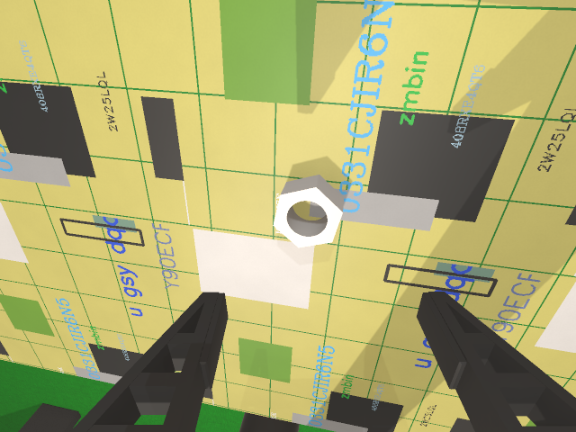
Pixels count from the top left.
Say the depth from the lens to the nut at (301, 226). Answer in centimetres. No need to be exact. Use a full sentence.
The distance from the camera to the nut at (301, 226) is 17 centimetres.
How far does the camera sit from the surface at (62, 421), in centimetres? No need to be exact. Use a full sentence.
From the viewpoint of this photo, the surface at (62, 421) is 189 centimetres away.
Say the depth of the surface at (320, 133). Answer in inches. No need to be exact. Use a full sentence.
The depth of the surface at (320, 133) is 6 inches.
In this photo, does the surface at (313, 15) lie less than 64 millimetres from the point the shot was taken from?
nope
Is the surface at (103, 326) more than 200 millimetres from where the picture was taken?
yep
